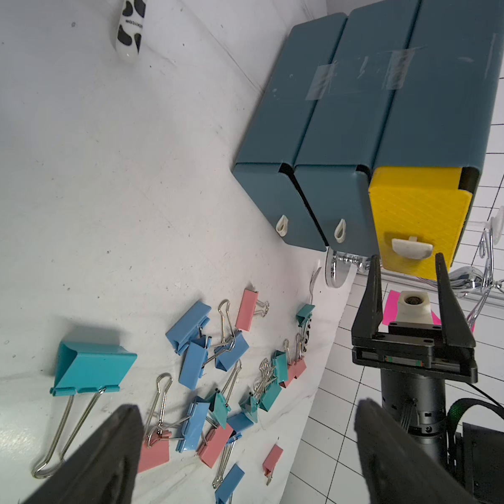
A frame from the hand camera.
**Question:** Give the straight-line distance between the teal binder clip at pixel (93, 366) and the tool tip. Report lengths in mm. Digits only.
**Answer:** 158

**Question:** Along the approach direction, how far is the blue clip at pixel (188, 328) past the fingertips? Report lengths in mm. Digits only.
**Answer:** 165

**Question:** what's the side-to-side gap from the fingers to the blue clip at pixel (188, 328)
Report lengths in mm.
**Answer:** 52 left

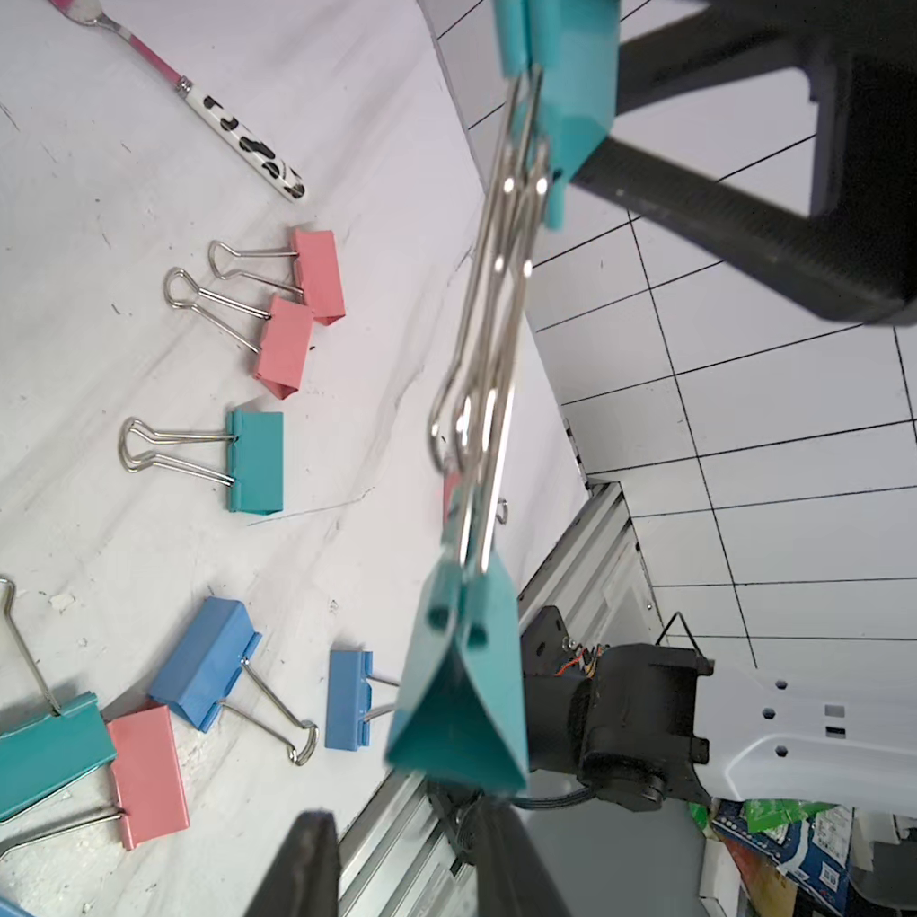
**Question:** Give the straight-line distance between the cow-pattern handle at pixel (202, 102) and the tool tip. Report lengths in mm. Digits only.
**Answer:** 344

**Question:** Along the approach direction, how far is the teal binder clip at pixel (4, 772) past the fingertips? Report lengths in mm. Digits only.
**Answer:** 87

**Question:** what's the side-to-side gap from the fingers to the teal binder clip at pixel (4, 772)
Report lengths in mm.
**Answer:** 137 left

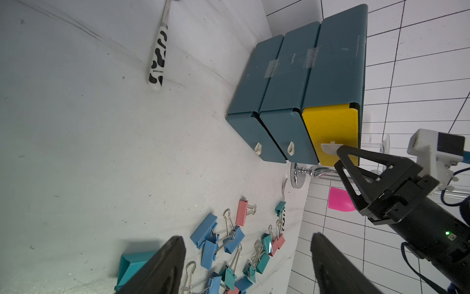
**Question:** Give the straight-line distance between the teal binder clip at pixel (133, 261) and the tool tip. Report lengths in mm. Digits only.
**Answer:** 174

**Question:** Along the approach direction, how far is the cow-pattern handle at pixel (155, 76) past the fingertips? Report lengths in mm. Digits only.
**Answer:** 162

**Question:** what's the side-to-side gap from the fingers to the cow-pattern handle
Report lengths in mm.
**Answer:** 110 left

